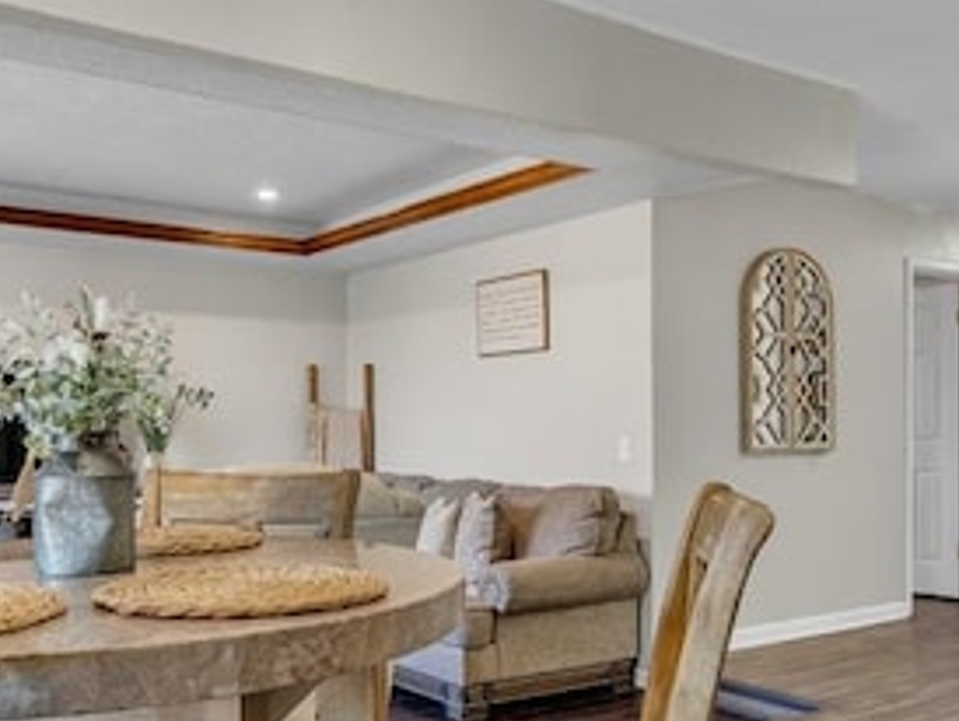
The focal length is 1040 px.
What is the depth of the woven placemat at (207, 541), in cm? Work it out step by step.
Edges: (136, 544), (264, 536)
Physical span ~ 22.8 cm
Span in the image = sqrt((264 - 136)**2 + (544 - 536)**2) = 128 px
Depth = focal length * physical span / span in the image = 1040 * 22.8 / 128 = 185.2 cm
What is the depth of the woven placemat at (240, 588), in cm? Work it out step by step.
Edges: (95, 591), (386, 591)
Physical span ~ 35.6 cm
Span in the image = 386 - 95 = 291 px
Depth = focal length * physical span / span in the image = 1040 * 35.6 / 291 = 127.2 cm
